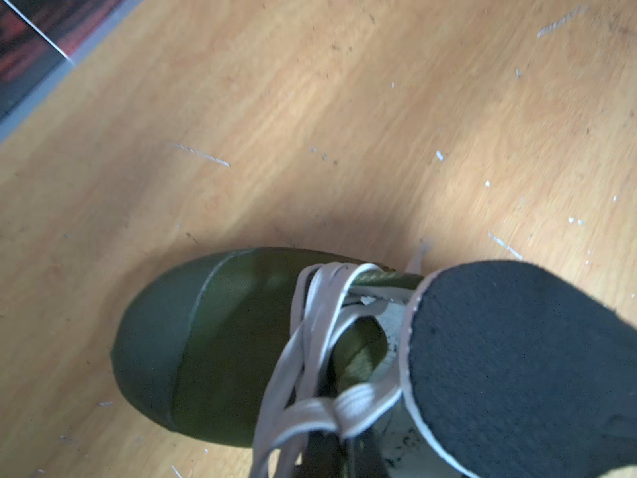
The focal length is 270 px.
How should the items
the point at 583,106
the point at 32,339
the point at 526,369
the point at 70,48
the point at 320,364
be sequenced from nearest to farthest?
the point at 526,369 < the point at 320,364 < the point at 32,339 < the point at 583,106 < the point at 70,48

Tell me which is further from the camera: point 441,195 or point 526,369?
point 441,195

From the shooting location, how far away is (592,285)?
7.75 inches

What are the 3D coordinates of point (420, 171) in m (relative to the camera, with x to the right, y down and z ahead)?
(0.085, -0.052, 0.217)

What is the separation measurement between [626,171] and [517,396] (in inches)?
10.86

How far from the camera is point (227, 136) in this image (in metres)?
0.228

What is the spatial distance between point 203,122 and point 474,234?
23.9cm

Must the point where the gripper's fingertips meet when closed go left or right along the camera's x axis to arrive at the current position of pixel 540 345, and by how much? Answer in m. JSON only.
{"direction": "right", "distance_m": 0.053}

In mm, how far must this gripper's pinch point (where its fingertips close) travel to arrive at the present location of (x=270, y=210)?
145

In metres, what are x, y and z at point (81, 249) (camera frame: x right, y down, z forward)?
(-0.178, 0.007, 0.213)

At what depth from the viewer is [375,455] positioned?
6.2cm

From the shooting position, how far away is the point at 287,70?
0.239 meters

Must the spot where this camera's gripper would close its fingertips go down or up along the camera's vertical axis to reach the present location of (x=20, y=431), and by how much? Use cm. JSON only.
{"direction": "down", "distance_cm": 6.9}

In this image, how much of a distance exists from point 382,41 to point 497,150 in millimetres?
138

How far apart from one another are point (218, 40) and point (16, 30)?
150 mm

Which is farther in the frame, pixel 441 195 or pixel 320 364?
pixel 441 195

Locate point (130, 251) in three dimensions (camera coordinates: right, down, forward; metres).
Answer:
(-0.141, 0.009, 0.211)

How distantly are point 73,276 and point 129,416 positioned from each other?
10.3cm

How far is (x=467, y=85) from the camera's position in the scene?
23.3 centimetres

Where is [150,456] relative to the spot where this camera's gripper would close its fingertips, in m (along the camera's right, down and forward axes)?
(-0.117, 0.084, 0.088)

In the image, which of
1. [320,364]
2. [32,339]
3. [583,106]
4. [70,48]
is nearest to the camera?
[320,364]

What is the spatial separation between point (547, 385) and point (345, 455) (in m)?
0.055

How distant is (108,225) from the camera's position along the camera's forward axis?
0.216 metres

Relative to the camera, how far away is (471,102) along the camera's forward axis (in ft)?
0.752

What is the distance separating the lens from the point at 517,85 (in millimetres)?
232

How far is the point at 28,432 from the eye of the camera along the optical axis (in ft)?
0.619
